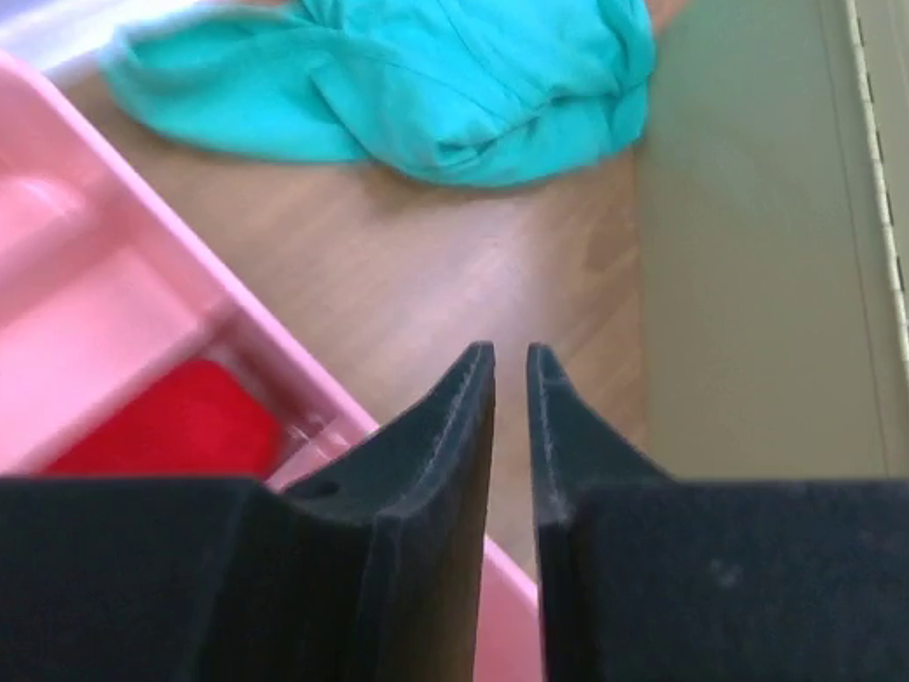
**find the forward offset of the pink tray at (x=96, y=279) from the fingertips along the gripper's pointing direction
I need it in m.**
Around 0.103 m to go.

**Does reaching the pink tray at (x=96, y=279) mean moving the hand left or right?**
left

